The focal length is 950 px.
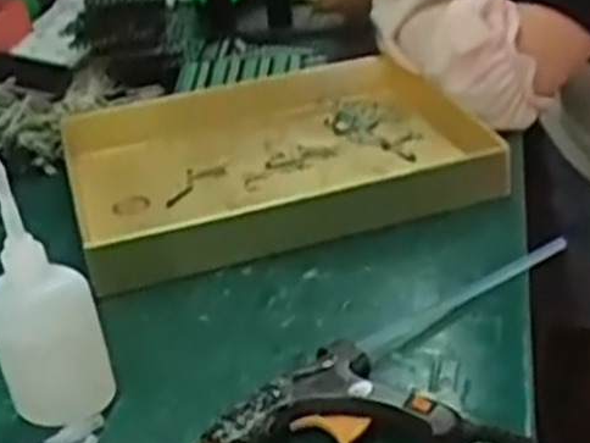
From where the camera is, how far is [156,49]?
0.94m

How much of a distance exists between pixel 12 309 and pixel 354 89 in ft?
1.41

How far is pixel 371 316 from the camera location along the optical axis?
0.60 meters

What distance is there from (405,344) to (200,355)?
12.5cm

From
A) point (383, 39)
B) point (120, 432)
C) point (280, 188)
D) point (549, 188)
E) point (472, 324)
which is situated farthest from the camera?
point (549, 188)

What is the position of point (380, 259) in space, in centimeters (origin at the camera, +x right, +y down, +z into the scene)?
(6.0, 2.6, 65.5)

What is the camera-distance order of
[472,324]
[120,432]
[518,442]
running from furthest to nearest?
[472,324]
[120,432]
[518,442]

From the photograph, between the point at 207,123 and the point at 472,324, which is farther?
the point at 207,123

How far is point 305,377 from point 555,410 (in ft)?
2.81

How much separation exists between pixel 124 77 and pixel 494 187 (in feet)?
1.40

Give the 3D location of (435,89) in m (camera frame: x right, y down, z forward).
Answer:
(0.122, -0.114, 0.817)

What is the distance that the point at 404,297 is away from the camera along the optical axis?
2.030 ft

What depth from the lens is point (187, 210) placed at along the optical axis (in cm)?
73.9

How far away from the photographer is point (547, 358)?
1.21m

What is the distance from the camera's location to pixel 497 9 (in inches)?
29.90

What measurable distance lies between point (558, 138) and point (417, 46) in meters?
0.28

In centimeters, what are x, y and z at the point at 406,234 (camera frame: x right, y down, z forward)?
(8.1, 1.0, 68.4)

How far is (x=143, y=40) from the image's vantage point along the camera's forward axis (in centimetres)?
93.2

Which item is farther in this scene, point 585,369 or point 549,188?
point 585,369

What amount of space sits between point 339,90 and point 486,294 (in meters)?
0.31

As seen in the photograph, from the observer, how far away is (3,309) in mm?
510

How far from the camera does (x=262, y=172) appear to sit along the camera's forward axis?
2.537 feet
